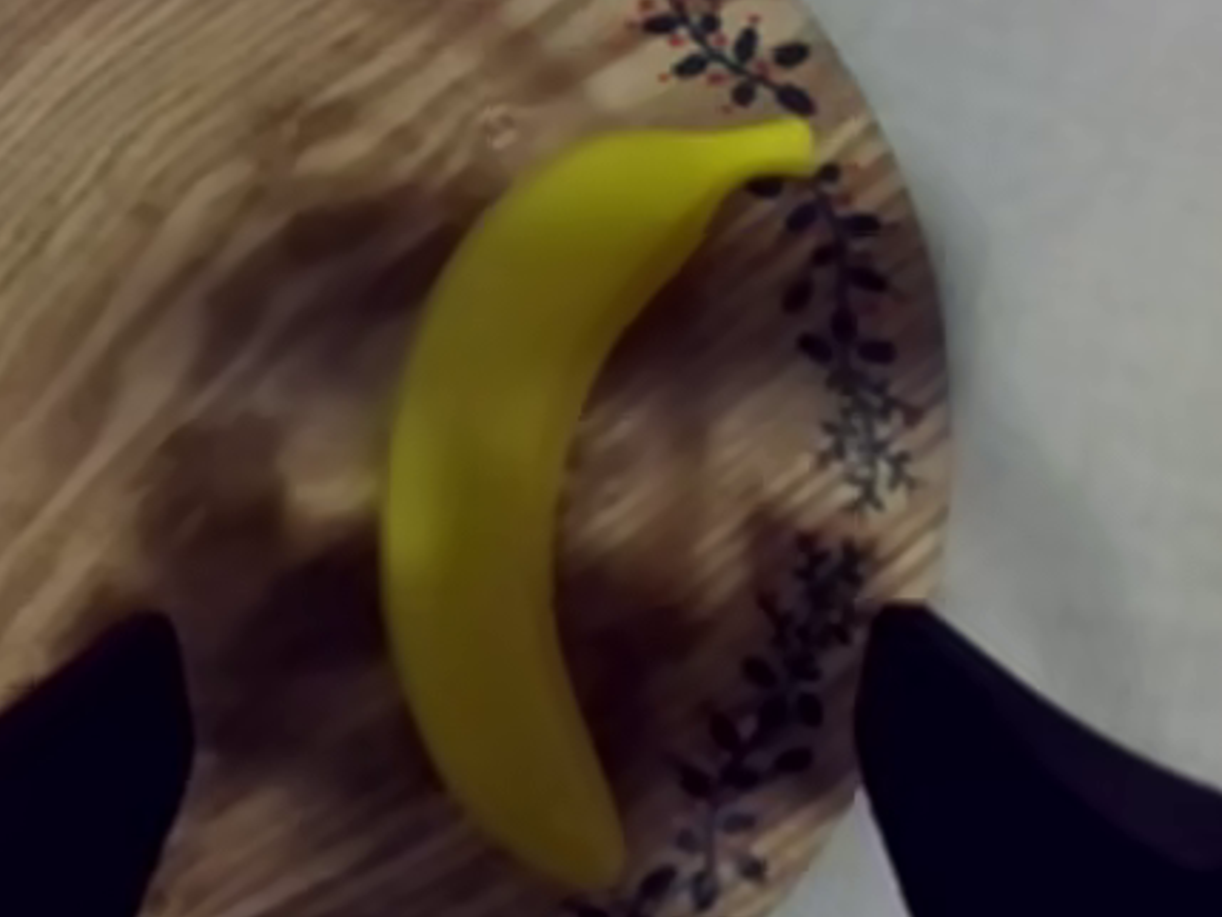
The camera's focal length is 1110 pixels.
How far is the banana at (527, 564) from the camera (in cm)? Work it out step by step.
Real size ≈ 12.5 cm
Endpoints: (462, 803), (646, 130)
Apparent size = √((646 - 462)² + (803 - 130)²) = 698 px
Distance = focal length × real size / apparent size = 1110 × 12.5 / 698 = 19.9 cm
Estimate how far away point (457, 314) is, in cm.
18.7
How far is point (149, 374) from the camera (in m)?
0.219
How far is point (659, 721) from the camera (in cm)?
20.4
